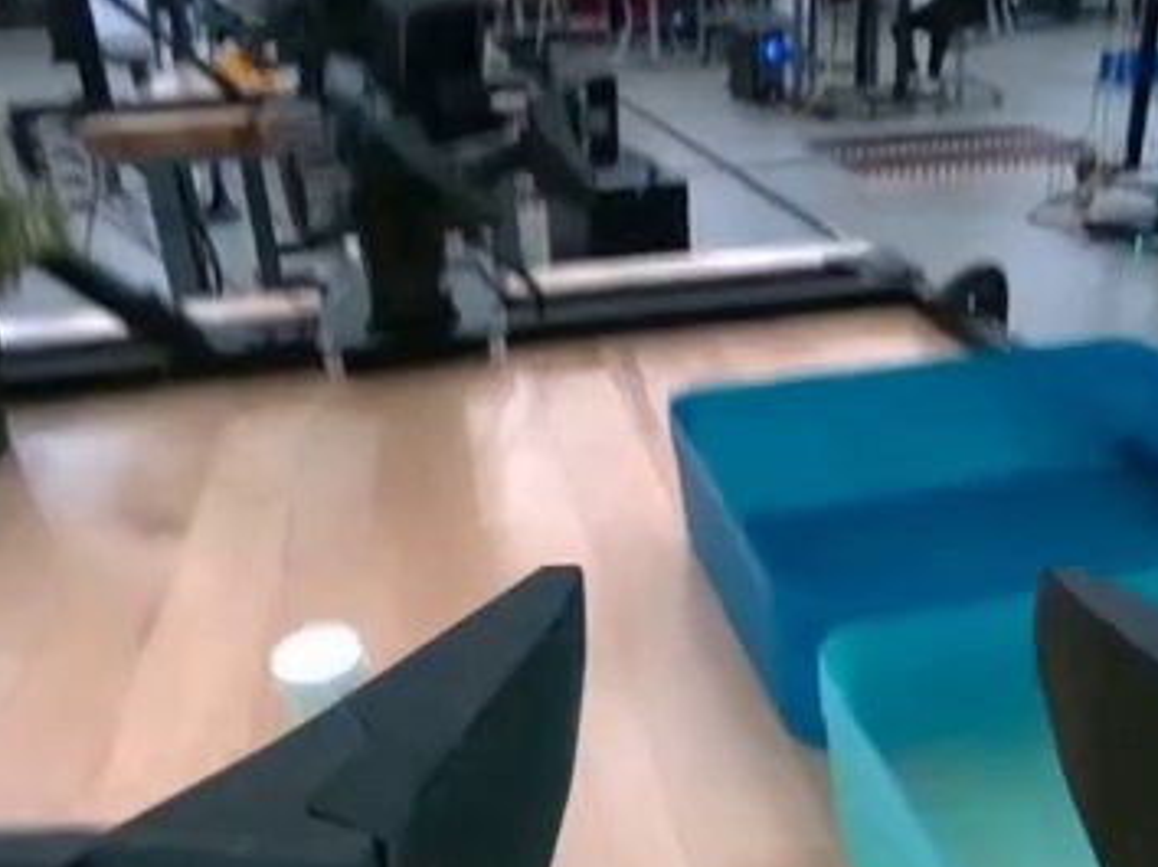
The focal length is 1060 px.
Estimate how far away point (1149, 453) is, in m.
0.539
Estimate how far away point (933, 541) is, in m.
0.504
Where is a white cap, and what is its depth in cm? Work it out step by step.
Position in the image: (318, 659)
Edge pixels: (279, 686), (360, 645)
Span in the image = sqrt((360 - 279)^2 + (686 - 645)^2) = 91 px
True span: about 2.6 cm
Distance = focal length * true span / span in the image = 1060 * 2.6 / 91 = 30.3 cm
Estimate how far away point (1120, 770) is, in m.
0.088
